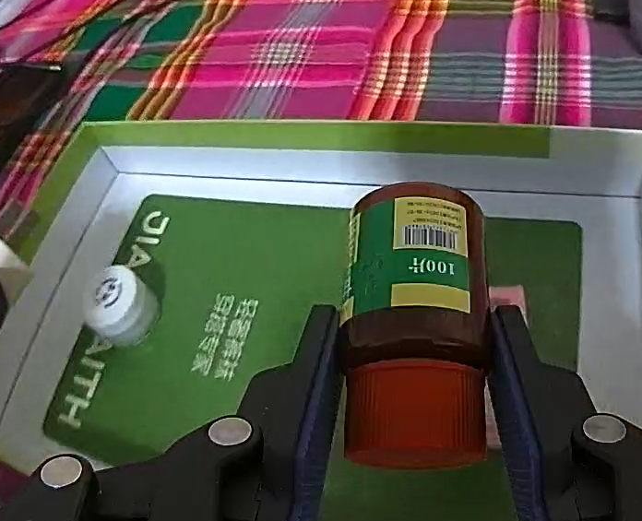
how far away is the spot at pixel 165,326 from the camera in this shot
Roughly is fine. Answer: Approx. 21 cm
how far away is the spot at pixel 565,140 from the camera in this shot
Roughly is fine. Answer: Approx. 17 cm
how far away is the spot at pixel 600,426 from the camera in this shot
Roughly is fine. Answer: Approx. 8 cm
